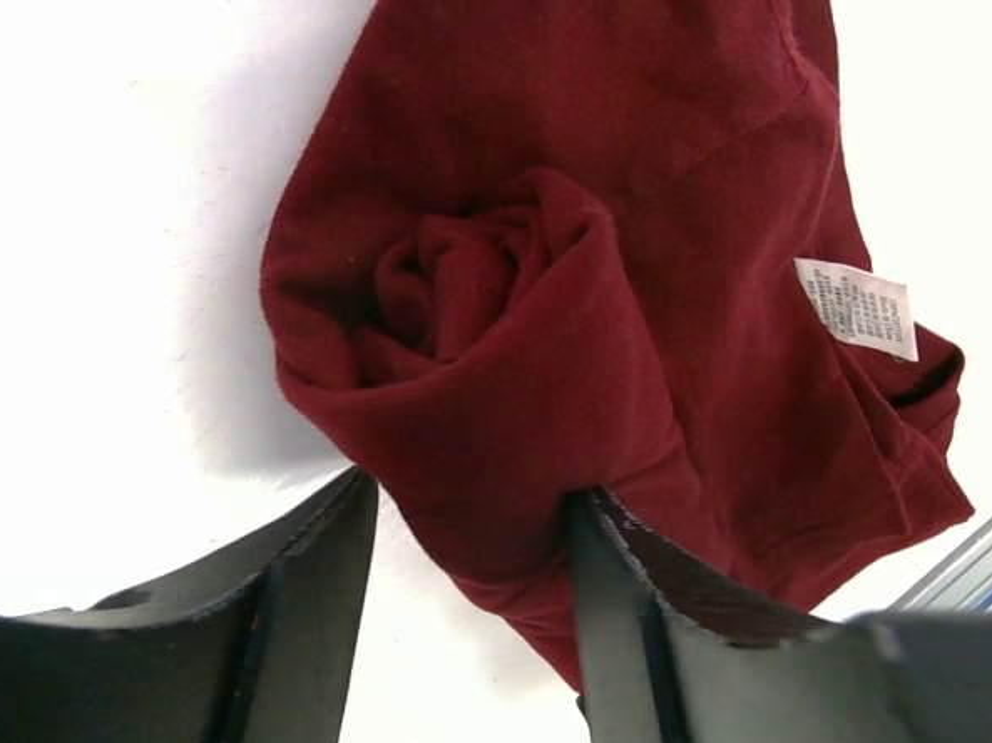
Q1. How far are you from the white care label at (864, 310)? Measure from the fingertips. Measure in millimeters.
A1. 109 mm

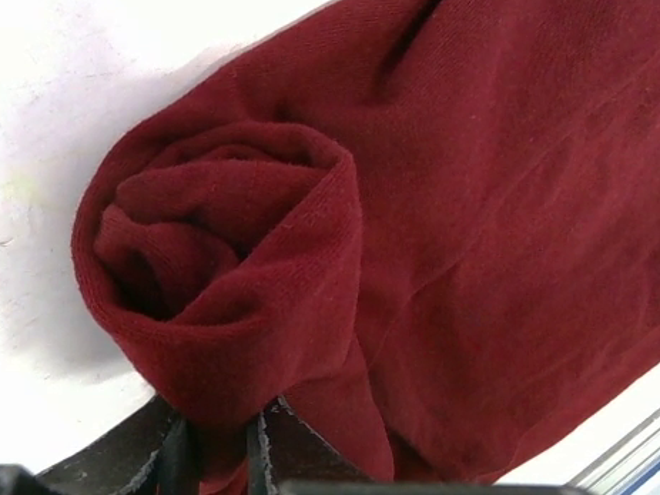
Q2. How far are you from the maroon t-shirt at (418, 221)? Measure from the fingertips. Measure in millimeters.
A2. 68 mm

